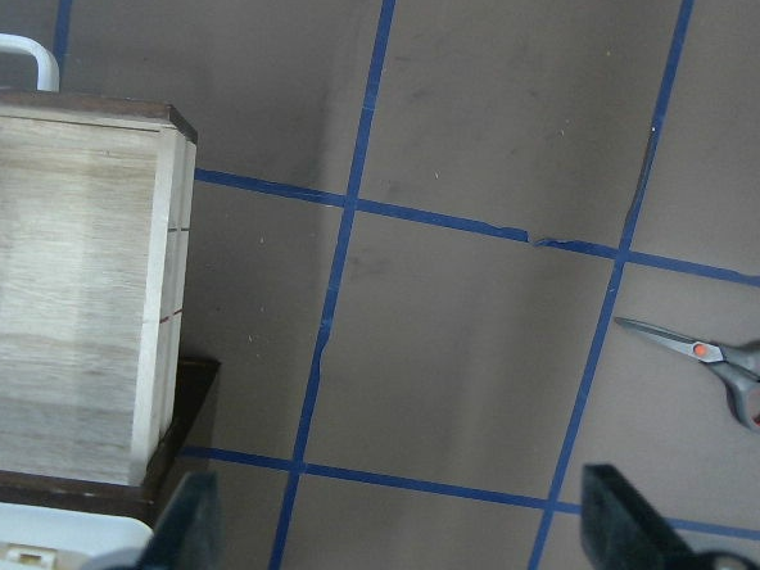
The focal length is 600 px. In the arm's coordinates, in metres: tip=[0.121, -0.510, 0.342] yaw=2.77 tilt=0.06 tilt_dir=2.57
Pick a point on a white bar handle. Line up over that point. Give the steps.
White bar handle: at (19, 46)
Spot straight below the gripper: (343, 285)
Error right in the picture ≈ -0.189 m
Error up in the picture ≈ 0.165 m
Picture right, in the arm's axes = (cos(yaw), sin(yaw)) = (cos(2.77), sin(2.77)) = (-0.932, 0.363)
Picture up, in the arm's axes = (-sin(yaw), cos(yaw)) = (-0.363, -0.932)
Move = error right × picture right + error up × picture up = -0.189 × (-0.932, 0.363) + 0.165 × (-0.363, -0.932) = (0.116, -0.222) m
New position = tip + move = (0.121, -0.510) + (0.116, -0.222) = (0.237, -0.732) m
Length of the move = √(0.116² + (-0.222)²) = 0.250 m
Lined up to begin with (within 0.02 m)? 0.250 ≥ 0.02, so no
